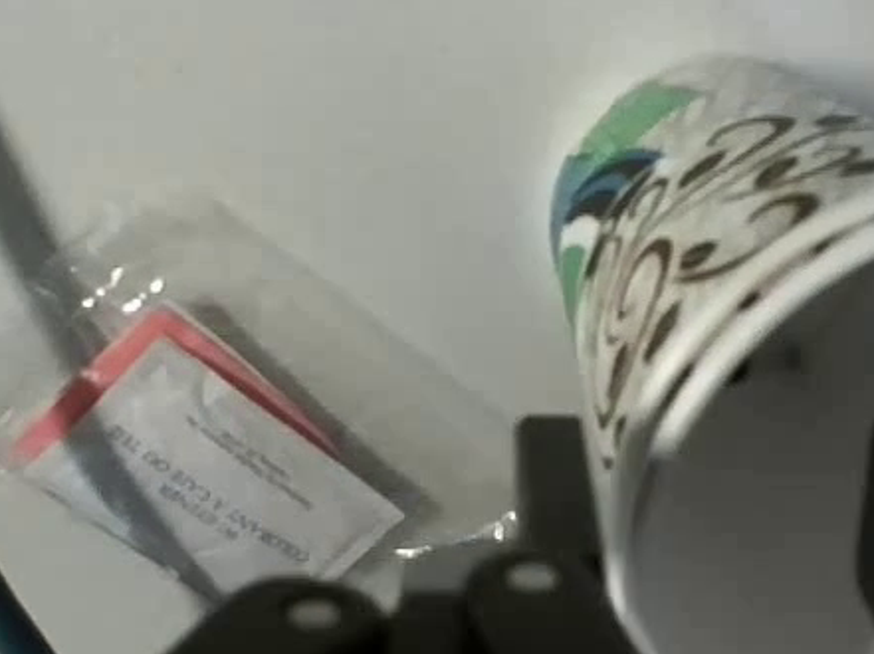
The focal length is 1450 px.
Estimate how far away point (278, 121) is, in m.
0.266
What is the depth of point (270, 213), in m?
0.274
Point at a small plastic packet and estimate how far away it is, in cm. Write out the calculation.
Location: (191, 395)
Opposite edges: (38, 282), (416, 558)
Size in the image = √((416 − 38)² + (558 − 282)²) = 468 px
Physical size ≈ 9.7 cm
Depth = focal length × physical size / size in the image = 1450 × 9.7 / 468 = 30.1 cm
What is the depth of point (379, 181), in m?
0.274
